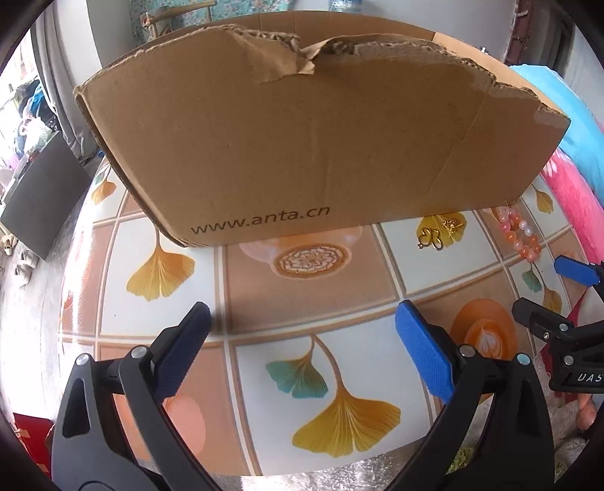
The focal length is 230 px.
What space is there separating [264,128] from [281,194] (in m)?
0.037

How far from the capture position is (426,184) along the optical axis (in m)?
0.116

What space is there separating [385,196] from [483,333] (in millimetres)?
107

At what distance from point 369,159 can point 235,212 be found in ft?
0.226

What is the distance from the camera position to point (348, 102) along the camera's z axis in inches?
2.69

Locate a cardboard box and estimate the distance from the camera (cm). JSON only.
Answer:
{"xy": [310, 151], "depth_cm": 8.7}

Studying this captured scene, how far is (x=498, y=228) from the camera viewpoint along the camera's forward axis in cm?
14.5

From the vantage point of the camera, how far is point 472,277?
0.405 feet

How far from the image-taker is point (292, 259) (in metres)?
0.132

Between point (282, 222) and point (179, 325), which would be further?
point (282, 222)

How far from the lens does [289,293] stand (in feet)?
0.399

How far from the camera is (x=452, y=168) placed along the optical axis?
4.17 inches

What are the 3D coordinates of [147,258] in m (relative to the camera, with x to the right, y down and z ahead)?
(-0.106, 0.012, 0.130)

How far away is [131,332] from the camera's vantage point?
10.3 centimetres

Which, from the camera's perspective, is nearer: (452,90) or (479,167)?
(452,90)

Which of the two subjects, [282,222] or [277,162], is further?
[282,222]

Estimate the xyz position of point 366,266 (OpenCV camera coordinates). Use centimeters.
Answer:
(3.6, 1.5, 13.0)

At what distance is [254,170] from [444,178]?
10.4 centimetres
